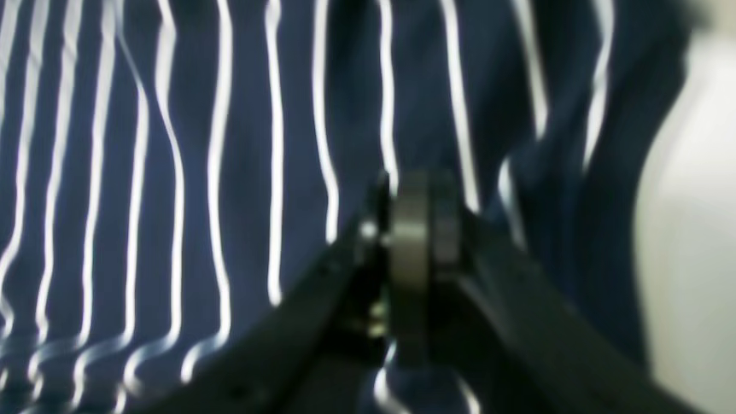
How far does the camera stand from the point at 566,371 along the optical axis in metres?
0.057

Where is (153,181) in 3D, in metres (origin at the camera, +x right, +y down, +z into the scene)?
(-0.096, -0.011, 0.226)

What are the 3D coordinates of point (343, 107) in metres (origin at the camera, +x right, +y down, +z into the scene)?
(-0.009, -0.039, 0.188)

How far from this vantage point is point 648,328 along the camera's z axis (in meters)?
0.135

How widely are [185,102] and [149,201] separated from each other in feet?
0.157

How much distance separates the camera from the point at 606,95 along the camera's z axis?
0.490ft

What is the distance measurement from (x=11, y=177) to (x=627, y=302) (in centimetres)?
30.1

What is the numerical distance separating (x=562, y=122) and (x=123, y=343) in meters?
0.208

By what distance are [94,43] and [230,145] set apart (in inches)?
4.17

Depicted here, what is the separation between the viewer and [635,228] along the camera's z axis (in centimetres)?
14.1

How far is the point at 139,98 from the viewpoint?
0.236 m

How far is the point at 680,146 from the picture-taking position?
0.139 meters

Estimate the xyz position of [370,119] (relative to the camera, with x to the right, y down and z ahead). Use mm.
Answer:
(2, -33, 182)

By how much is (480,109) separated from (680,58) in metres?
0.066

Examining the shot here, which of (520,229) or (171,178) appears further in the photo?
(171,178)

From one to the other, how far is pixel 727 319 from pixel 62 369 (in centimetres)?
27.2

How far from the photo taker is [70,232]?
0.245 metres

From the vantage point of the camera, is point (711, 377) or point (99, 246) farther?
point (99, 246)

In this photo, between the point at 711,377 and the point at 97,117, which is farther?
the point at 97,117

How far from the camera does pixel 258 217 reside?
20.0 centimetres

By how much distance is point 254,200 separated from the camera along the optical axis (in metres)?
0.202
